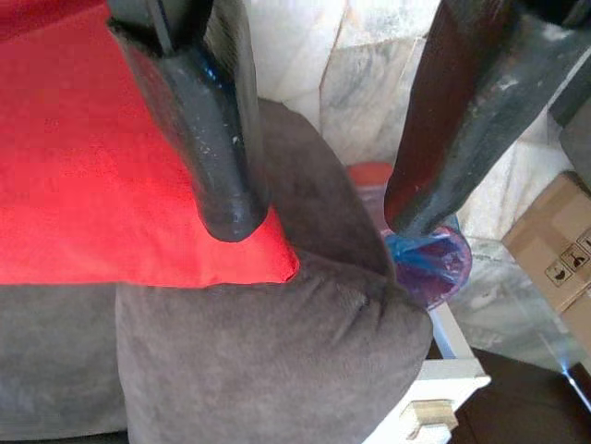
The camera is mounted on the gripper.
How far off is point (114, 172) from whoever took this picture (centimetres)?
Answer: Close to 19.6 centimetres.
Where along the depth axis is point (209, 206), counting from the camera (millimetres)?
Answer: 81 millimetres.
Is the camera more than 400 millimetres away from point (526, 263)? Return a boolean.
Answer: true
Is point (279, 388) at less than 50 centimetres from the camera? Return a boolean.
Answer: true
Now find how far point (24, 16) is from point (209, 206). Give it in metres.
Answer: Approximately 0.236 metres.
